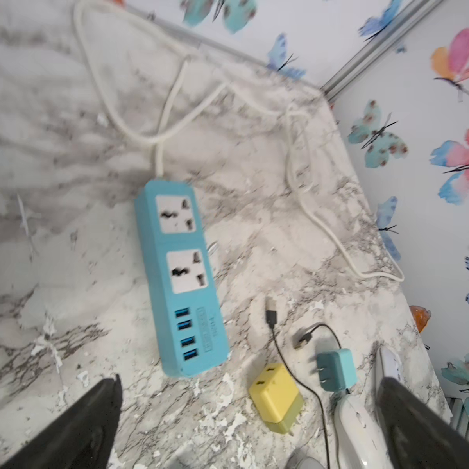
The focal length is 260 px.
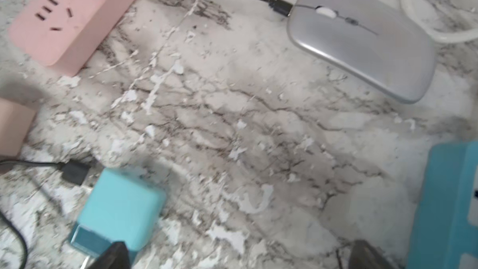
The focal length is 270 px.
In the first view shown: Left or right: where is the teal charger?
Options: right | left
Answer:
right
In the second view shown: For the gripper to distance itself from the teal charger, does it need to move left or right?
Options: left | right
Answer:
right
